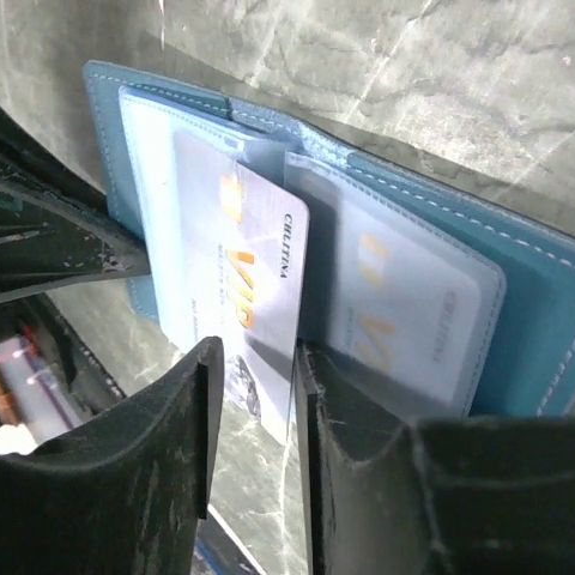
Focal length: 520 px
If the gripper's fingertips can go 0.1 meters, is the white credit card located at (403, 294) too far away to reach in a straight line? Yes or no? no
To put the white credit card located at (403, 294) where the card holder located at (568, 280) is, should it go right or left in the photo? right
